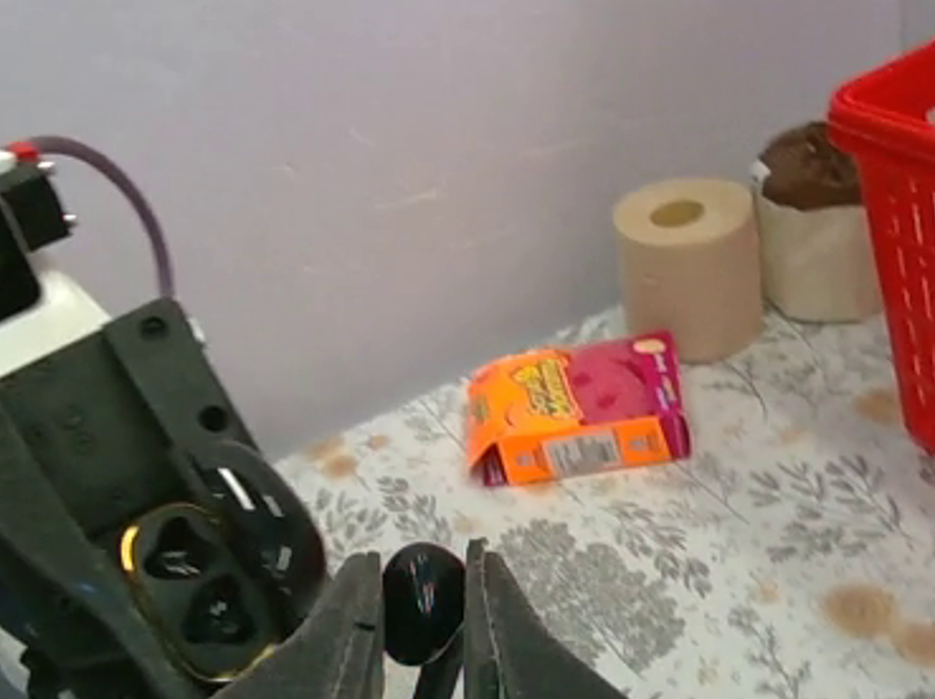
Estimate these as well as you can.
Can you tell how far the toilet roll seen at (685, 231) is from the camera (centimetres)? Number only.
72.5
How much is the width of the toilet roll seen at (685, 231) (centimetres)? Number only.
10.2
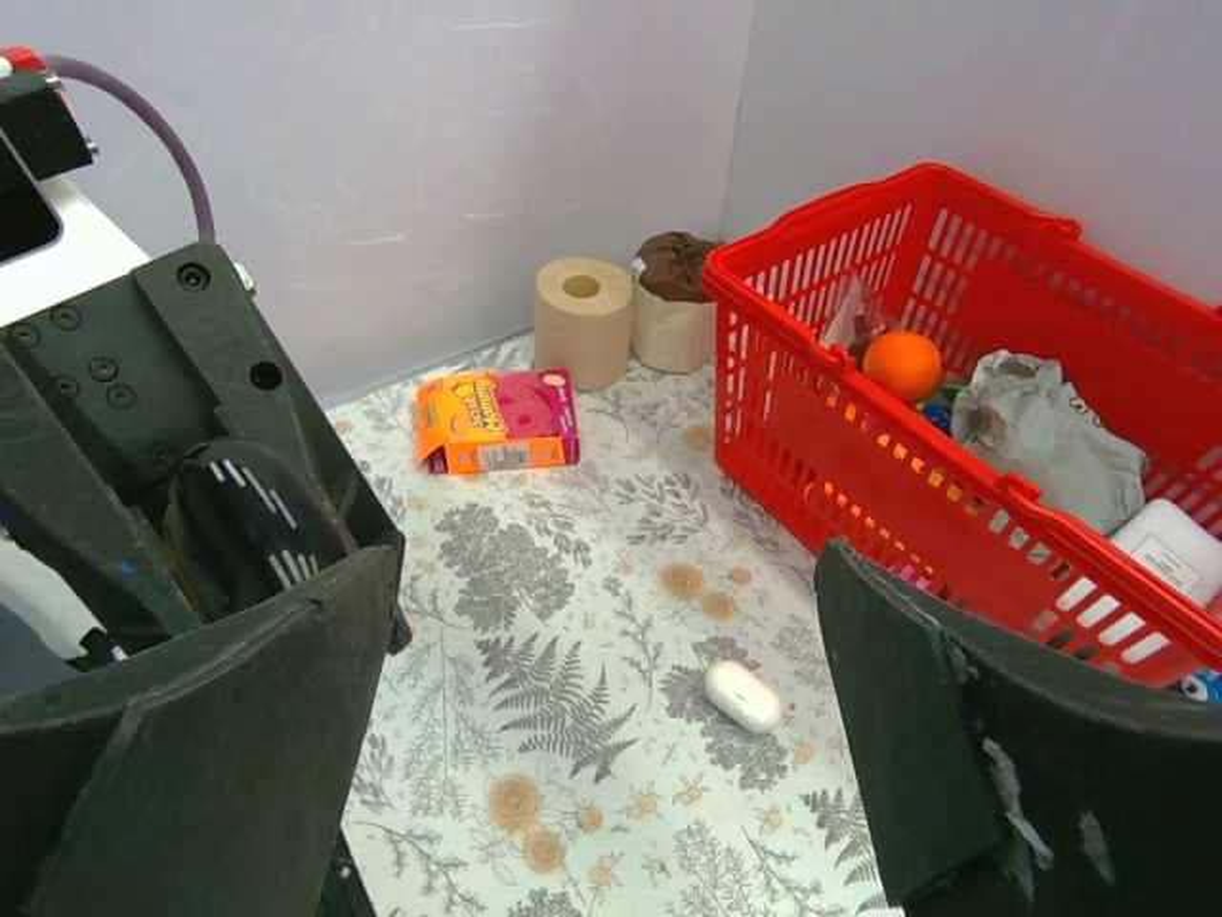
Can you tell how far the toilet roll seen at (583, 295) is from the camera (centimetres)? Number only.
81.9
